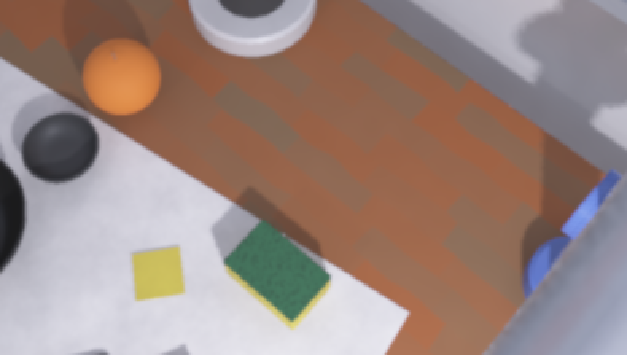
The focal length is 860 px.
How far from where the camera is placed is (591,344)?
12.35 inches

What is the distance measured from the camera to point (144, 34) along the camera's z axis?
956mm

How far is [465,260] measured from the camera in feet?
2.805

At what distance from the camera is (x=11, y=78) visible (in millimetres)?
931

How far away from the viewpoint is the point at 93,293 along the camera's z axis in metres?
0.837

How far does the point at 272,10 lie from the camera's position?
92.4 centimetres

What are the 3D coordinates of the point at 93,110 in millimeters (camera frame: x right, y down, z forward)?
(-237, -72, 918)

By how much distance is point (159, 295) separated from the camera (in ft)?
2.739

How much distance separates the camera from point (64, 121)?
89.4 centimetres
